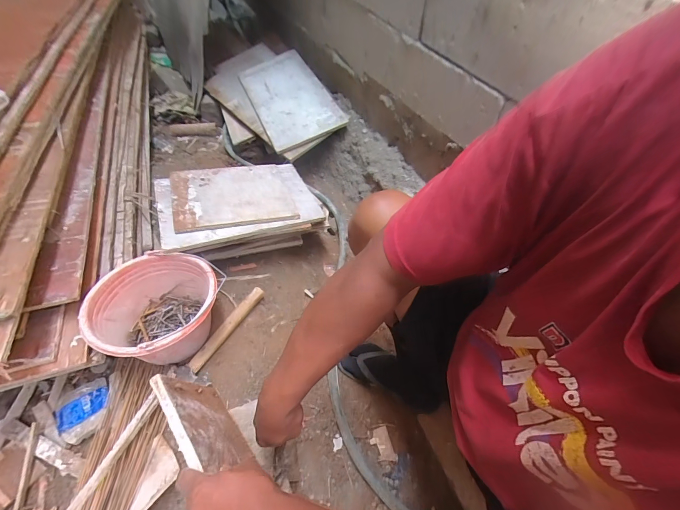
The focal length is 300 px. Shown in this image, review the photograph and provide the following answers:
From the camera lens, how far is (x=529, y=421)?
0.923 feet

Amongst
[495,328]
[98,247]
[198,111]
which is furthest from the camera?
[198,111]

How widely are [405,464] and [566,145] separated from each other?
66.5 centimetres

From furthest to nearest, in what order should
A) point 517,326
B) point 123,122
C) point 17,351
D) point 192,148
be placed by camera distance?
point 192,148 > point 123,122 > point 17,351 > point 517,326

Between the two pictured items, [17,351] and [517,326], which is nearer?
[517,326]

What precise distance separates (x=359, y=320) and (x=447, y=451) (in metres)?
0.497

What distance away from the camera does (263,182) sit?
0.951 metres

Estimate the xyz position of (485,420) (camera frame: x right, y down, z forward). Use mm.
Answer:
(157, 178, 327)

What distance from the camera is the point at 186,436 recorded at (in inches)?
14.56

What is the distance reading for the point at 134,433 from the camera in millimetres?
583

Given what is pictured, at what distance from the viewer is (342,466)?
2.056ft

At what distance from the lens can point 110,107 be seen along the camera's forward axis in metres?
1.094

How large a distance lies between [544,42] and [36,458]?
4.146 ft

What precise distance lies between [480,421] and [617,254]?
22.8cm

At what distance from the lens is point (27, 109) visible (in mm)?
717

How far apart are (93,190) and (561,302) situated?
100.5cm

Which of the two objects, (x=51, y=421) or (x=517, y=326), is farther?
(x=51, y=421)

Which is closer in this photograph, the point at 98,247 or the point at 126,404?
the point at 126,404

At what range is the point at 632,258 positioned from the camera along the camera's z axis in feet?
0.636

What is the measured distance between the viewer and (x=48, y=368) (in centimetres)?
56.6

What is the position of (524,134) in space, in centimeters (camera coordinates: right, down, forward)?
(13.4, -8.7, 22.0)

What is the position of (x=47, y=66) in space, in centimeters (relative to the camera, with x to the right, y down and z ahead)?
(-78.6, -50.6, 81.6)

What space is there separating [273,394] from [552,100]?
0.399 meters
